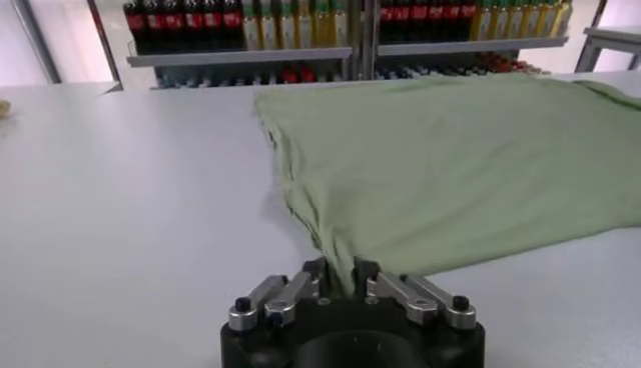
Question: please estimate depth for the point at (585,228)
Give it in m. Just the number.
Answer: 0.261

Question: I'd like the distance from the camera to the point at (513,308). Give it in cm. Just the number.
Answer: 20.6

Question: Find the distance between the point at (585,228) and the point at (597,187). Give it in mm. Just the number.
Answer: 65

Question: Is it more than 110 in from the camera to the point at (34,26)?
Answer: Nope

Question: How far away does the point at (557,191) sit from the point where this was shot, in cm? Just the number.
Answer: 30.1

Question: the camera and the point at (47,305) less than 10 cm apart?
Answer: Nope

